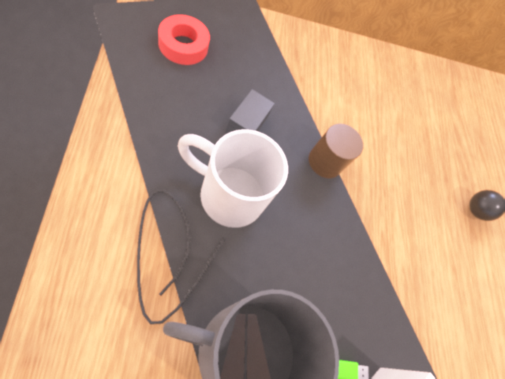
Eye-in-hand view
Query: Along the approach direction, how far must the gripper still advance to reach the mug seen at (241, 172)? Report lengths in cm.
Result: The mug seen at (241, 172): 27.5 centimeters.
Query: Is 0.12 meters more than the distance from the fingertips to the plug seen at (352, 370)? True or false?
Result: False
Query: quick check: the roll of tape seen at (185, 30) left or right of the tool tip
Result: Easy: left.
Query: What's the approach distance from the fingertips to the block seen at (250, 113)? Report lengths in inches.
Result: About 11.9 inches along the axis.
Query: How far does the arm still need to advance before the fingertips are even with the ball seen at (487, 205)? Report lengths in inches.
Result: The ball seen at (487, 205): 11.5 inches.
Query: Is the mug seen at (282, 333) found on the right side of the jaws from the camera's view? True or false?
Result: True
